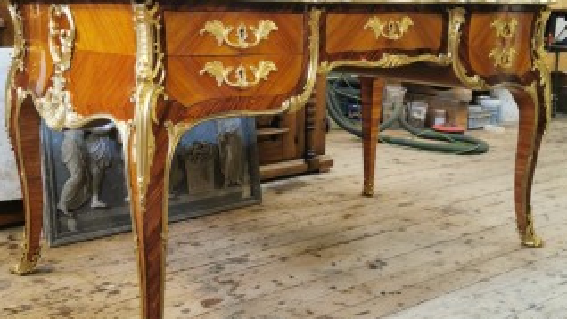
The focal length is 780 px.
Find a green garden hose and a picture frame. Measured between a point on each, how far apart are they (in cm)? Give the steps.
Green garden hose: pixel (416, 134), depth ~ 366.6 cm
Picture frame: pixel (104, 177), depth ~ 230.6 cm
Offset in the image plane ~ 118.3 cm
Depth offset = 366.6 - 230.6 = 136.0 cm
Total distance = sqrt(offset in the image plane**2 + depth offset**2) = sqrt(118.3**2 + 136.0**2) = 180.3 cm
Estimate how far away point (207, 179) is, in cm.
252.4
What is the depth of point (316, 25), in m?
1.72
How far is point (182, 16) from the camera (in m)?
1.52
